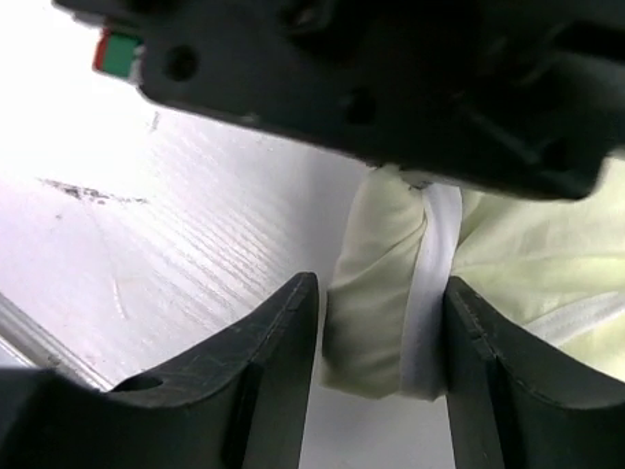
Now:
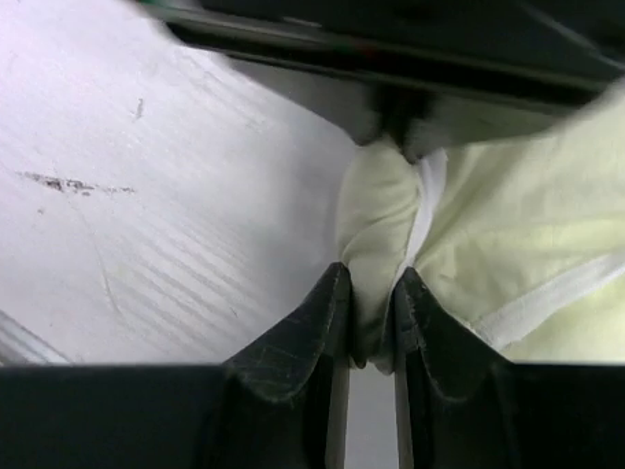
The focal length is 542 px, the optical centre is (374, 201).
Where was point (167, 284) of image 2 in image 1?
[175, 293]
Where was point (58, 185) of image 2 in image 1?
[75, 193]
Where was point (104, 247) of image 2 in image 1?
[117, 254]
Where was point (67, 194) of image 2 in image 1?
[84, 201]
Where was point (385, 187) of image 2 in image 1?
[391, 213]
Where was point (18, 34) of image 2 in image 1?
[43, 45]
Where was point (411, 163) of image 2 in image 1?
[418, 188]
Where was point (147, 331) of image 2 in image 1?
[154, 337]
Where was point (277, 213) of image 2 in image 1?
[283, 230]
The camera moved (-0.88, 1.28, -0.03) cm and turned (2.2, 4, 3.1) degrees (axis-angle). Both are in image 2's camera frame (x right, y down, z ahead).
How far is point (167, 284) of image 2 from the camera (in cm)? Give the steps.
In image 1: (175, 293)
Lens distortion: small
Without the rotation = (175, 293) rotated by (-2.2, -4, -3.1) degrees = (135, 330)
Disparity in y = 330 - 284 = 46 px
Pixels from centre = 330 - 201 = 129 px
Depth = (focal length * move down - pixels from centre * move ahead) / disparity = (542 * 1.28 - 129 * (-0.03)) / 46 = (693.76 - (-3.87)) / 46 = 697.63 / 46 = 15.2 cm
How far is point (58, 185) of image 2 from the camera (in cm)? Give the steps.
In image 1: (75, 193)
Lens distortion: small
Without the rotation = (75, 193) rotated by (-2.2, -4, -3.1) degrees = (24, 232)
Disparity in y = 232 - 185 = 47 px
Pixels from centre = 232 - 201 = 31 px
Depth = (focal length * move down - pixels from centre * move ahead) / disparity = (542 * 1.28 - 31 * (-0.03)) / 47 = (693.76 - (-0.93)) / 47 = 694.69 / 47 = 14.8 cm
